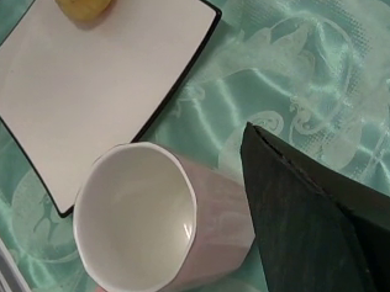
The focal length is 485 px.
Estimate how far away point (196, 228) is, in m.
0.238
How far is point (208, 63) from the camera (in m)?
0.390
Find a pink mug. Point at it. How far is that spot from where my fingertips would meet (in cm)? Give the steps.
Where the fingertips would meet: pixel (111, 136), depth ≈ 14.9 cm
Pink mug: pixel (146, 218), depth ≈ 30.7 cm
Ahead = object depth − fingertip depth = 30.7 − 14.9 = 15.8 cm
Right of the fingertips ≈ 1.5 cm
Down from the fingertips ≈ 7.0 cm
Total distance = √(ahead² + right² + down²) = √(15.8² + 1.5² + 7.0²) = 17.3 cm
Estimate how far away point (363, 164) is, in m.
0.304
